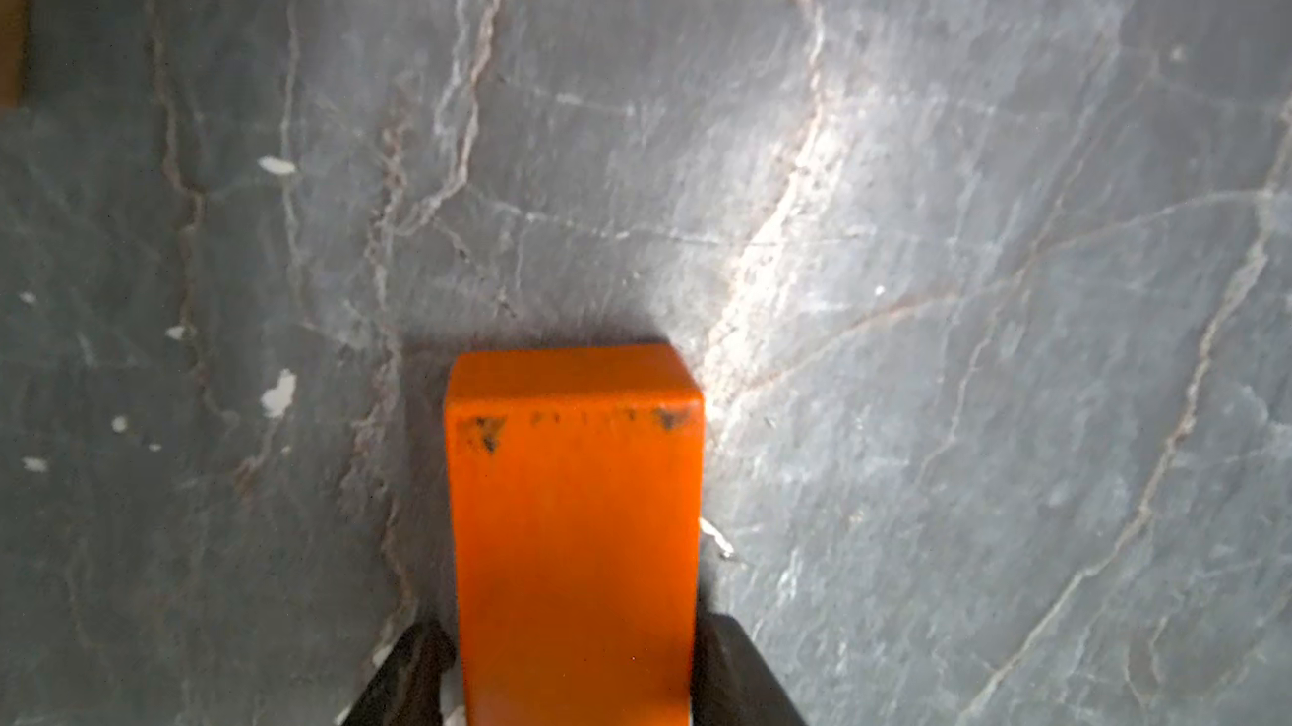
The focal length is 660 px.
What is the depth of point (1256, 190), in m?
0.086
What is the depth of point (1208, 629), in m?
0.108
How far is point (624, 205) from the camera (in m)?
0.079
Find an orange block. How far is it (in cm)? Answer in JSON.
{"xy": [575, 431], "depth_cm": 7.1}
